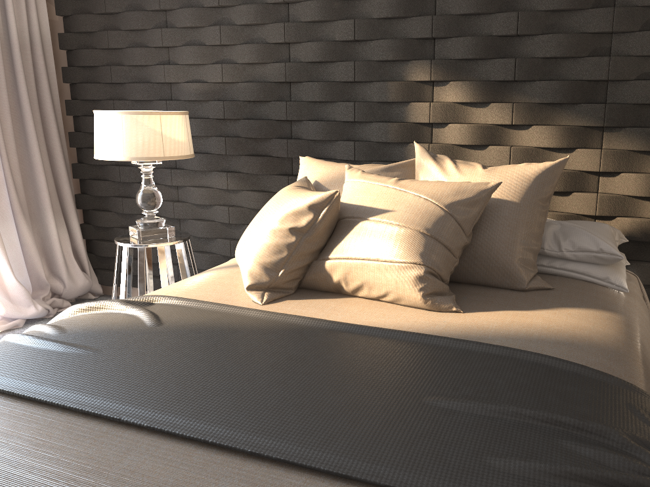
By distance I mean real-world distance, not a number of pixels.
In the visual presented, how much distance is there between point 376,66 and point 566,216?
3.88ft

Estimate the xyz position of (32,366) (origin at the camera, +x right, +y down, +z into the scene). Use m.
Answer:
(-0.73, 0.31, 1.54)

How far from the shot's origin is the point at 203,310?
1852 mm

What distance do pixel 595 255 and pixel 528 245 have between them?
0.32 metres

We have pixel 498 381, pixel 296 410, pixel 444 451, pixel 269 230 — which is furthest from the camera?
pixel 269 230

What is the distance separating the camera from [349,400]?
1.27 m

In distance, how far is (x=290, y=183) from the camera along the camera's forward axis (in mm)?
3201

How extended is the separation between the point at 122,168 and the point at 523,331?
9.37 feet

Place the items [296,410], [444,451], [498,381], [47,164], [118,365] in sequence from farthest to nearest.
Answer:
[47,164], [118,365], [498,381], [296,410], [444,451]

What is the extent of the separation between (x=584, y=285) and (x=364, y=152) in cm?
133

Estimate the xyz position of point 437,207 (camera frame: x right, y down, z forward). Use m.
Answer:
(0.38, -0.12, 1.92)

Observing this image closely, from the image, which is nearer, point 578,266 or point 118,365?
point 118,365

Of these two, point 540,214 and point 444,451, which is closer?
point 444,451

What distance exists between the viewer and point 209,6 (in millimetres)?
3217

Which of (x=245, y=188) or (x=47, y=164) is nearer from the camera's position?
(x=245, y=188)

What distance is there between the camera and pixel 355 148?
9.78 ft

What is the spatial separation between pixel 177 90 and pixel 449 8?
65.2 inches

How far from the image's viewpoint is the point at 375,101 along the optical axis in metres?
2.90

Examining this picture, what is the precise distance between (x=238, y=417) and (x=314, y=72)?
220cm

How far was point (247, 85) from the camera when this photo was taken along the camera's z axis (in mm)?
3197

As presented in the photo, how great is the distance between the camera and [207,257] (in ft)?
11.7

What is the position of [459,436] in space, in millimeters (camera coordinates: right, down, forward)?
(264, 381, 1123)

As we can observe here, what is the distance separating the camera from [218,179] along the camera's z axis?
3.43 metres
